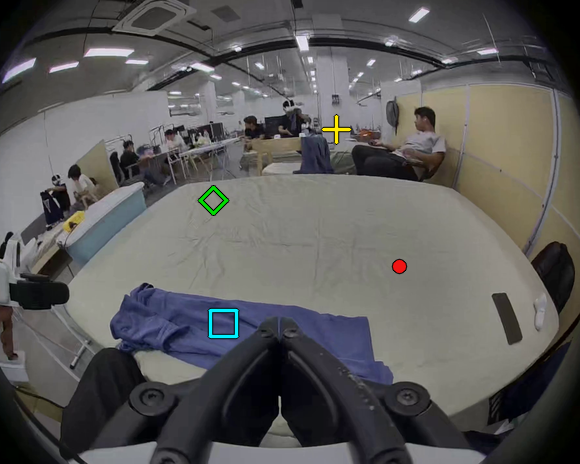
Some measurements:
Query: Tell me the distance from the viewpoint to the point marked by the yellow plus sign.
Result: 5704 mm
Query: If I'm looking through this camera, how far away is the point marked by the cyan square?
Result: 315 mm
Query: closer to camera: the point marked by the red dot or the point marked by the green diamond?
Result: The point marked by the red dot
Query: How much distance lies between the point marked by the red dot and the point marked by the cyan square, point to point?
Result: 442 mm
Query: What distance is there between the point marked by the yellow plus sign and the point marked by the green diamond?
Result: 6214 mm
